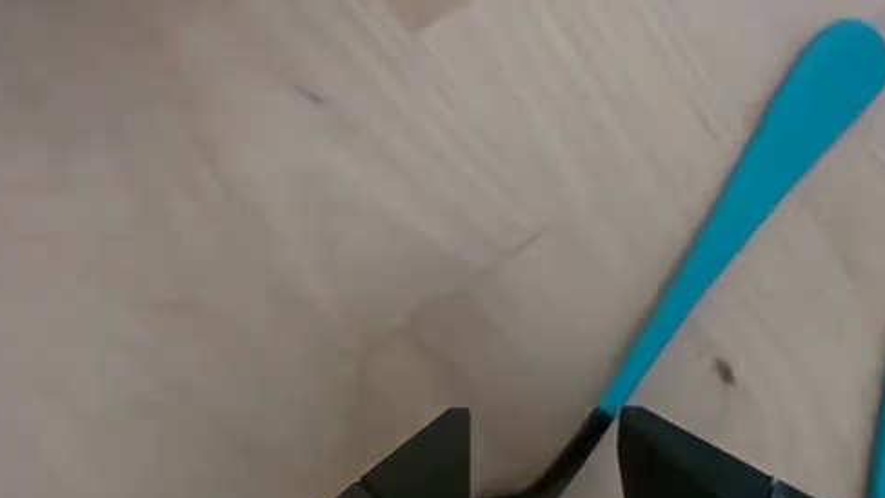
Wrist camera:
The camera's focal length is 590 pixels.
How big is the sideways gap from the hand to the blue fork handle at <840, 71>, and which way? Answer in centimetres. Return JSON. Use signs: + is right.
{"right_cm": 6.1}
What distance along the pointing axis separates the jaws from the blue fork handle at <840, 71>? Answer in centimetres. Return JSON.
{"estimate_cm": 3.4}
